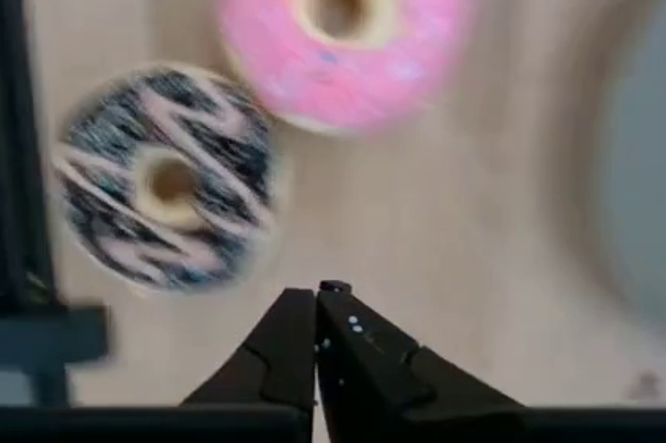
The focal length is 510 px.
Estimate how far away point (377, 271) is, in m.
0.208
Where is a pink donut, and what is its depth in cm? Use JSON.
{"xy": [344, 81], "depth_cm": 16.5}
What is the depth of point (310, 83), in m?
0.164
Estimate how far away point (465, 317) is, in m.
0.214
